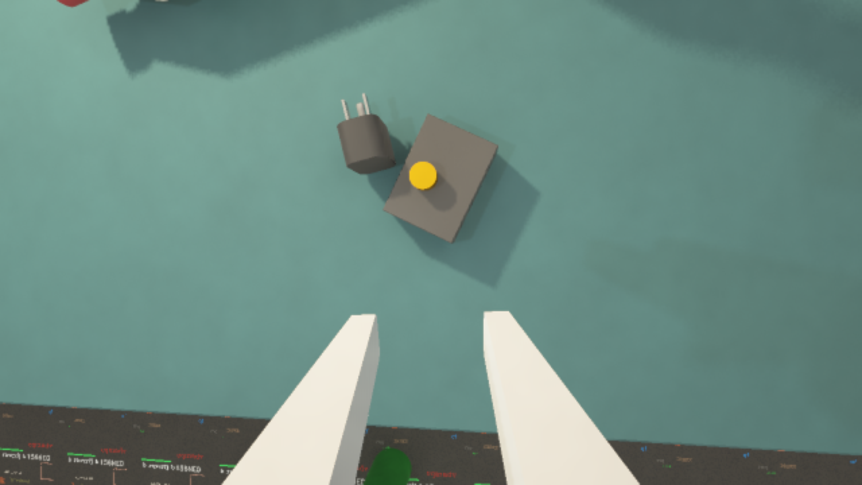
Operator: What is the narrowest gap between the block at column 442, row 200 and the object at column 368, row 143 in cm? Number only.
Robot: 0.8
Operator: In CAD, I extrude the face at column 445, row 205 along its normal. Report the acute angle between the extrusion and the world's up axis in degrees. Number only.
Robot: 0
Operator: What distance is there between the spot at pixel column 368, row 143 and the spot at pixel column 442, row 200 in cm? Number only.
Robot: 5.2
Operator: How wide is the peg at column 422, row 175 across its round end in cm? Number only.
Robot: 1.5
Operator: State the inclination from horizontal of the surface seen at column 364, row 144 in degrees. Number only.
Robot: 1
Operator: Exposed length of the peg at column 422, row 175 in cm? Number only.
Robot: 0.9
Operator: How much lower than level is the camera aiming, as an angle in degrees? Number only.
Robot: 84
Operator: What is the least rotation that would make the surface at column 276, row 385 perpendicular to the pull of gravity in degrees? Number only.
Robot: 0
